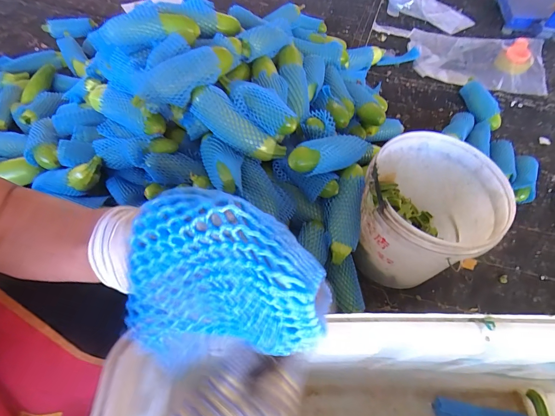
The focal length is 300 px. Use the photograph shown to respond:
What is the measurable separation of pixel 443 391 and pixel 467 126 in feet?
2.476

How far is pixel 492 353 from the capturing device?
14.29 inches

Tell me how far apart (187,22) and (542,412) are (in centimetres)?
102.3

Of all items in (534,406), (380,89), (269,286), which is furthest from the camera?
(380,89)

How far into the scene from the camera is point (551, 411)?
533 millimetres

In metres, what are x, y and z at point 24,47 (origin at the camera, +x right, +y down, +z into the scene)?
(-1.002, -0.634, 1.204)

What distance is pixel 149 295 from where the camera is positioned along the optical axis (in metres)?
0.177

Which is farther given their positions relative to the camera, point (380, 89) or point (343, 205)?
point (380, 89)

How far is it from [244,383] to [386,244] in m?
0.443

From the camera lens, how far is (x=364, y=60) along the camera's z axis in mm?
1045

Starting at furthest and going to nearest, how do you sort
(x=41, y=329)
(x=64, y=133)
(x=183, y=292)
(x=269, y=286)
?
(x=64, y=133) → (x=41, y=329) → (x=183, y=292) → (x=269, y=286)

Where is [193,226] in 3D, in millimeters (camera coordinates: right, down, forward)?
(-43, 9, 153)

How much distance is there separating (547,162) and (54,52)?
5.609ft

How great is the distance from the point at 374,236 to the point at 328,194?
124 mm

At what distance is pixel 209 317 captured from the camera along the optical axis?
0.195 metres

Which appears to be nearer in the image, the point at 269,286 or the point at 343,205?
the point at 269,286

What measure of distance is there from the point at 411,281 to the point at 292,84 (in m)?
0.507

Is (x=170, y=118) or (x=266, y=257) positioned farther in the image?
(x=170, y=118)

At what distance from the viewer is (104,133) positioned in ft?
2.274

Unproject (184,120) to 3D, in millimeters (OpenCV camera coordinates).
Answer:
(-200, -187, 654)

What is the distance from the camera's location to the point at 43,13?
1306 millimetres

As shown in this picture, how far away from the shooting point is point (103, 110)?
68.8 centimetres

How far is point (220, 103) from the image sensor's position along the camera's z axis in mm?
587
